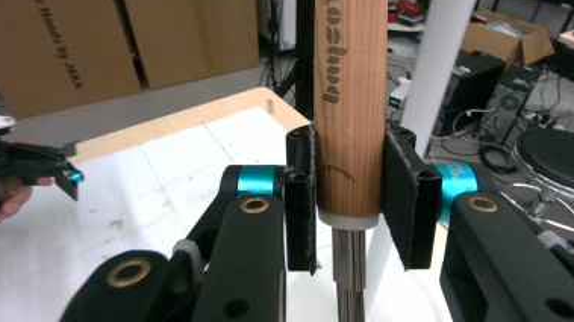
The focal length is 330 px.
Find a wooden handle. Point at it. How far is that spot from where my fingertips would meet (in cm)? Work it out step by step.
Where the fingertips would meet: pixel (339, 159), depth ≈ 11.2 cm
Wooden handle: pixel (350, 61), depth ≈ 8.9 cm
Ahead = object depth - fingertip depth = 8.9 - 11.2 = -2.3 cm
Right of the fingertips ≈ 0.1 cm
Down from the fingertips ≈ -2.8 cm
Total distance = sqrt(ahead^2 + right^2 + down^2) = sqrt((-2.3)^2 + 0.1^2 + (-2.8)^2) = 3.6 cm
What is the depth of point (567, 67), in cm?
247.5
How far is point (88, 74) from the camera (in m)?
1.789
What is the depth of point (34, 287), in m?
0.410
